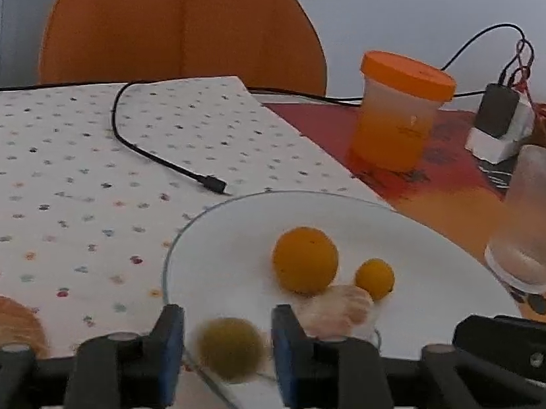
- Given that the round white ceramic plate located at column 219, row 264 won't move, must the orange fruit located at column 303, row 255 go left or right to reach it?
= left
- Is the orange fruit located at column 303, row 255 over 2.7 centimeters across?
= yep
